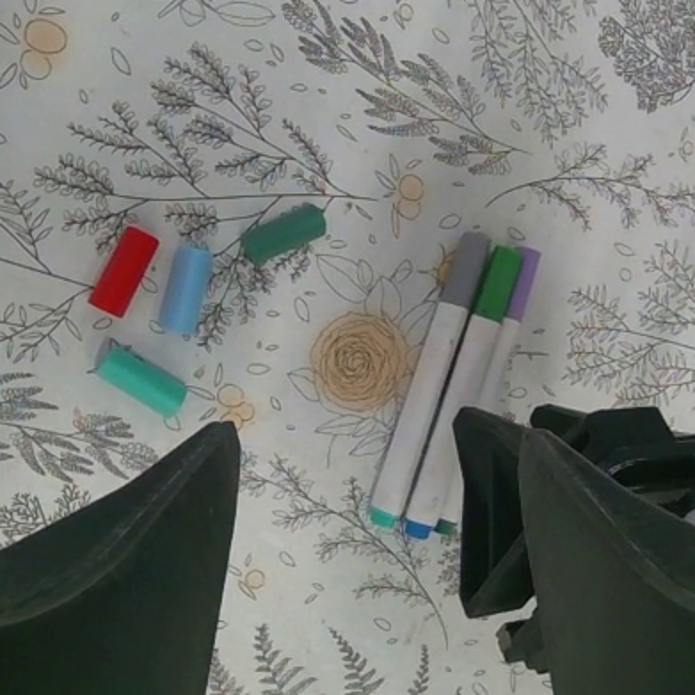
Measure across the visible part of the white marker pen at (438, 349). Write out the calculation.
Physical size ≈ 12.3 cm
Opposite edges: (380, 524), (477, 233)
Apparent size = √((477 − 380)² + (524 − 233)²) = 307 px
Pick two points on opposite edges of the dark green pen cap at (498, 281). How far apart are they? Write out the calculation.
Physical size ≈ 2.9 cm
Opposite edges: (487, 317), (510, 247)
Apparent size = √((510 − 487)² + (317 − 247)²) = 74 px
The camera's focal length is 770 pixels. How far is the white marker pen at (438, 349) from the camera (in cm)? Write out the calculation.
Distance from the camera = focal length × physical size / apparent size = 770 × 12.3 / 307 = 30.9 cm
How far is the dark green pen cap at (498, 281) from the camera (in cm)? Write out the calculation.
Distance from the camera = focal length × physical size / apparent size = 770 × 2.9 / 74 = 30.2 cm
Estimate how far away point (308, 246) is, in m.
0.290
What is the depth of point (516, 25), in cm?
31.3
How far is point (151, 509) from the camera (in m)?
0.101
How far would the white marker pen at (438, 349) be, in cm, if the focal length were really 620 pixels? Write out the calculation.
Distance from the camera = focal length × physical size / apparent size = 620 × 12.3 / 307 = 24.8 cm
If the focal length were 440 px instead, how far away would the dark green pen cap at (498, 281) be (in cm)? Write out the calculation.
Distance from the camera = focal length × physical size / apparent size = 440 × 2.9 / 74 = 17.2 cm
